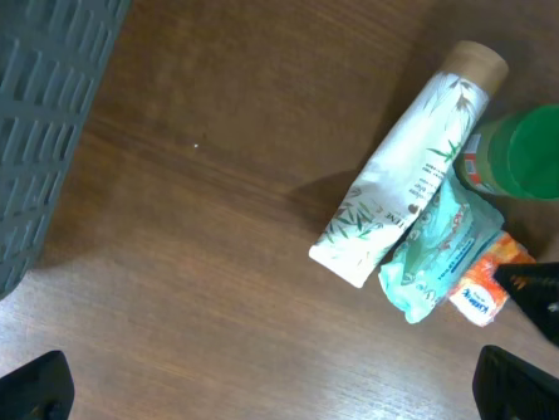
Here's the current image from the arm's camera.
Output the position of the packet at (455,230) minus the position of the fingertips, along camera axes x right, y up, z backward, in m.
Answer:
(0.144, 0.031, -0.228)
